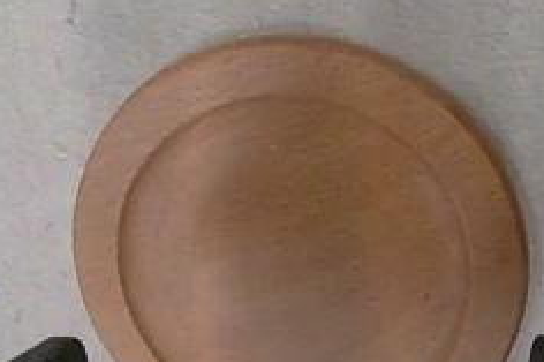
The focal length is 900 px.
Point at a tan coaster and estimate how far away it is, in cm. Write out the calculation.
Location: (300, 229)
Edges: (77, 251), (524, 251)
Apparent size = 524 − 77 = 447 px
Actual size ≈ 8.8 cm
Depth = focal length × actual size / apparent size = 900 × 8.8 / 447 = 17.7 cm
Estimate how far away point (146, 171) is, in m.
0.173
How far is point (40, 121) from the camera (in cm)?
17.9
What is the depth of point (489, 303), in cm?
17.2
